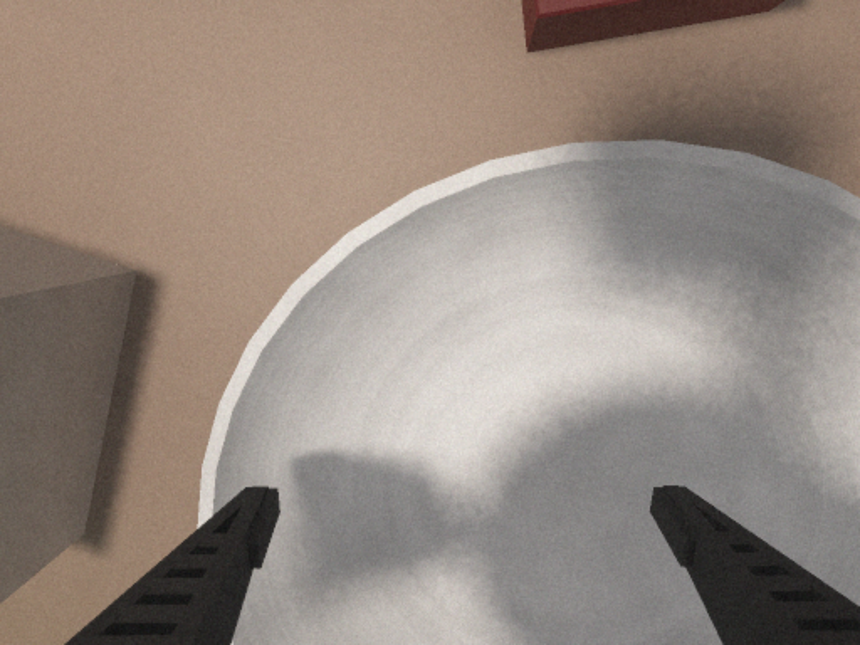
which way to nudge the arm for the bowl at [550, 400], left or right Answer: right
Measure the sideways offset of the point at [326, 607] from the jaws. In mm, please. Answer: left 33 millimetres
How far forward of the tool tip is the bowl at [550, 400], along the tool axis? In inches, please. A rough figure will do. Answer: 1 inch
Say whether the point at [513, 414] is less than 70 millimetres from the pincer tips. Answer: yes
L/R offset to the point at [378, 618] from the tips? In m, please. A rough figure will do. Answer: left 0.02 metres
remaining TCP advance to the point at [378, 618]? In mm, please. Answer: 16 millimetres
